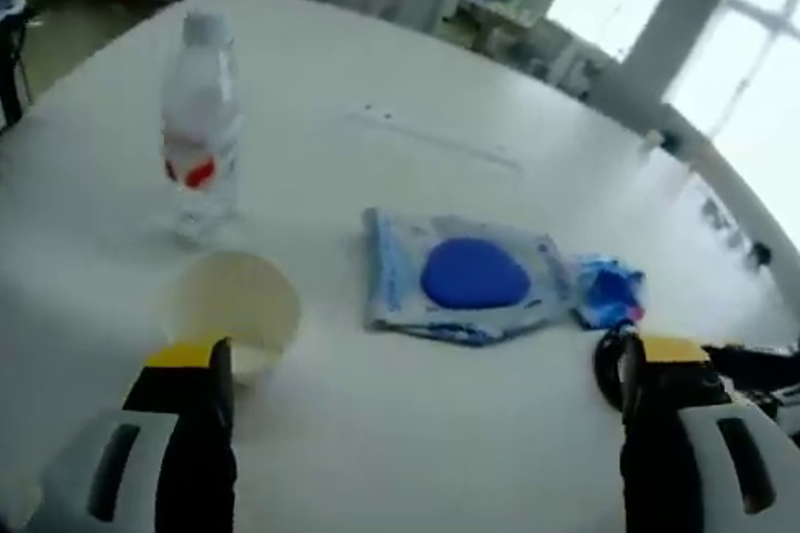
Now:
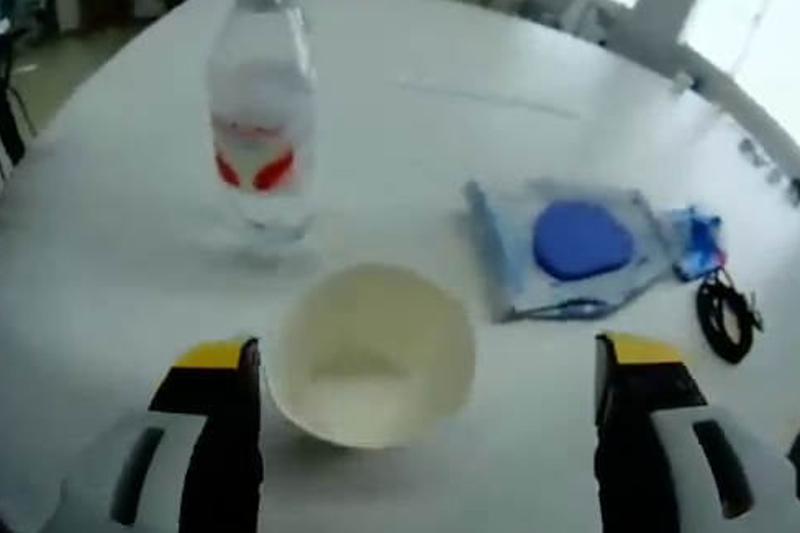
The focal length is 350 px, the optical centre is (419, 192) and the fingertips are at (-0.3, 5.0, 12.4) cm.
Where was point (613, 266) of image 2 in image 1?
[501, 302]
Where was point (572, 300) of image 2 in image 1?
[445, 325]
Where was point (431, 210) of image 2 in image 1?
[340, 228]
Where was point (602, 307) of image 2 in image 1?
[478, 336]
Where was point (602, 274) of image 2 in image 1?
[486, 308]
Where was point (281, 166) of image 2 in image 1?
[204, 171]
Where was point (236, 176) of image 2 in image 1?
[174, 173]
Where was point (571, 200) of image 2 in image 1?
[473, 238]
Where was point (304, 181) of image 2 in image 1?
[222, 186]
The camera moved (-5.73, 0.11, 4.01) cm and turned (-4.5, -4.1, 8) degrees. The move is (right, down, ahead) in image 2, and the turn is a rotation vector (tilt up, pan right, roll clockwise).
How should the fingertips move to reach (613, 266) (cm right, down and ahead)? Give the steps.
Match in image 1: (501, 302)
Lens distortion: too large to triangulate
Depth by eye ~ 25.8 cm
Right of the camera ~ 16.5 cm
Down from the camera ~ 6.2 cm
Offset = (right, down, depth) - fingertips = (16.5, 6.2, 25.8) - (-0.3, 5.0, 12.4) = (16.8, 1.2, 13.4) cm
If I closed now, would that point be between the fingertips? no
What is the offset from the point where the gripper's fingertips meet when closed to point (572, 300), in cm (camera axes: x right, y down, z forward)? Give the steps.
Match in image 1: (445, 325)
Lens distortion: too large to triangulate
Depth by eye ~ 22.9 cm
Right of the camera ~ 11.2 cm
Down from the camera ~ 7.9 cm
Offset = (right, down, depth) - fingertips = (11.2, 7.9, 22.9) - (-0.3, 5.0, 12.4) = (11.5, 2.9, 10.5) cm
If I closed now, would that point be between the fingertips? no
